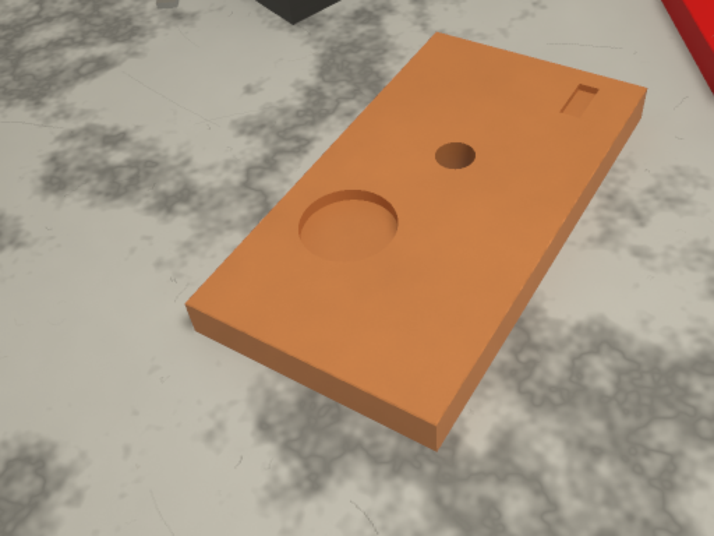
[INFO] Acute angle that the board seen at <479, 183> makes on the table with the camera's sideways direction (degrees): 58°
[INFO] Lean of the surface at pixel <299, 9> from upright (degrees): 0°
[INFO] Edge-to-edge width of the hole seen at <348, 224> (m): 0.041 m
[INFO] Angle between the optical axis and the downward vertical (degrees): 42°
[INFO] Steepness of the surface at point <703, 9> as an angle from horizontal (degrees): 0°
